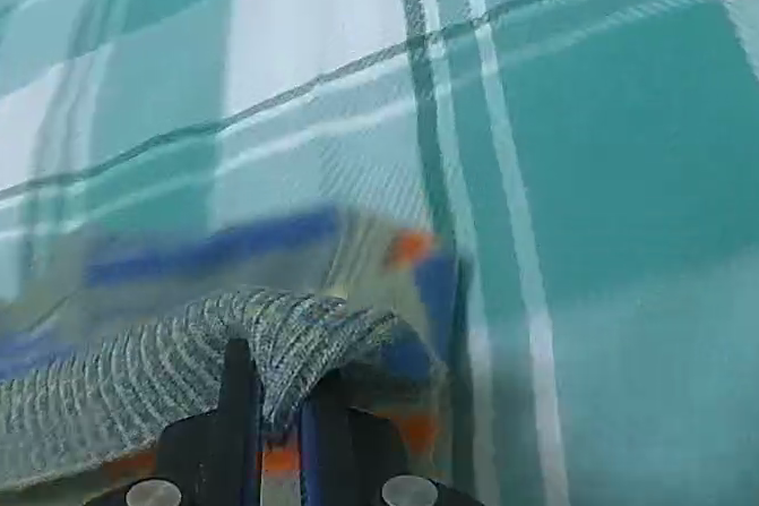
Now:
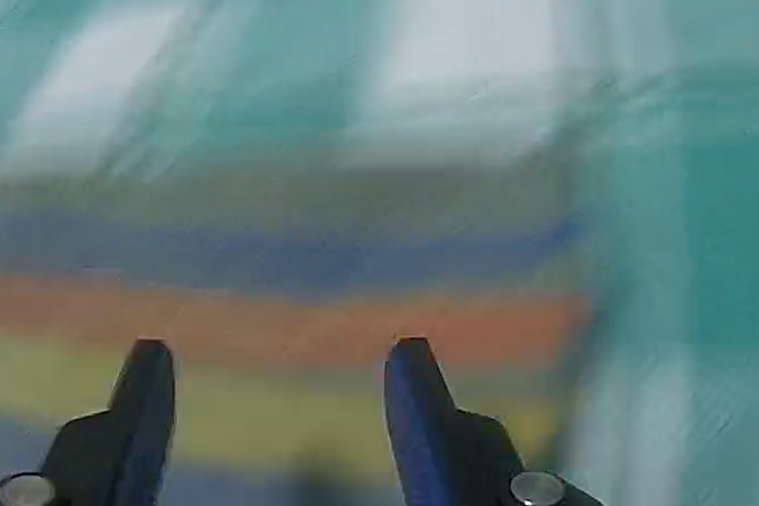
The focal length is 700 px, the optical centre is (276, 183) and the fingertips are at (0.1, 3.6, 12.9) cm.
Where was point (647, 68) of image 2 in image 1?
out of view
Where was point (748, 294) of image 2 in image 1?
[619, 216]
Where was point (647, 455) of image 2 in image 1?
[529, 415]
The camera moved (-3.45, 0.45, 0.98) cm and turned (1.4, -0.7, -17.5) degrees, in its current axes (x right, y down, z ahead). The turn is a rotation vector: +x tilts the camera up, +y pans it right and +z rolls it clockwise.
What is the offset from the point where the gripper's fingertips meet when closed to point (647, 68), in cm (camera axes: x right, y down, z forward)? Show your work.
Same point in image 1: out of view, so can't triangulate
Depth ≈ 19.9 cm
Right of the camera ≈ 11.9 cm
Down from the camera ≈ -3.7 cm
From the fingertips = (right, down, depth) − fingertips = (11.9, -3.7, 19.9) − (0.1, 3.6, 12.9) = (11.8, -7.3, 7.0) cm
Would closing now pinch that exact spot? no
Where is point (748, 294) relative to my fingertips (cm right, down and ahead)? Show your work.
Same point in image 1: (619, 216)
Lens distortion: too large to triangulate
Depth ≈ 14.0 cm
Right of the camera ≈ 11.4 cm
Down from the camera ≈ 2.7 cm
From the fingertips = (right, down, depth) − fingertips = (11.4, 2.7, 14.0) − (0.1, 3.6, 12.9) = (11.3, -0.9, 1.1) cm
Would closing now pinch that exact spot? no
